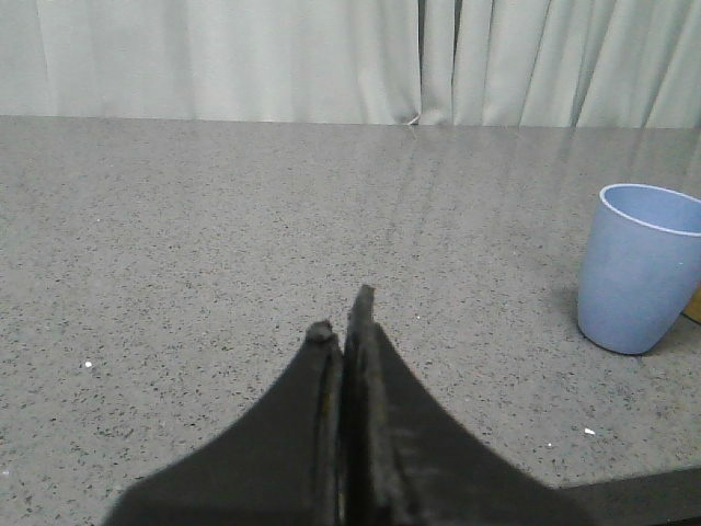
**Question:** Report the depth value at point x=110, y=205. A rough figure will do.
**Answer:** 0.53 meters

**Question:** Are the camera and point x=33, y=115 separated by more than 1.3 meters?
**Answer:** nope

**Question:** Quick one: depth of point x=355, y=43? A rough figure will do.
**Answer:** 0.78 meters

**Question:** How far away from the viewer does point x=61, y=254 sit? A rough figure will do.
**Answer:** 0.44 meters

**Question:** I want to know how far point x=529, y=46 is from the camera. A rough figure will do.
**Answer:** 0.83 meters

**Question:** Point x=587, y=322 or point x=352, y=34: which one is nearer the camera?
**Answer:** point x=587, y=322

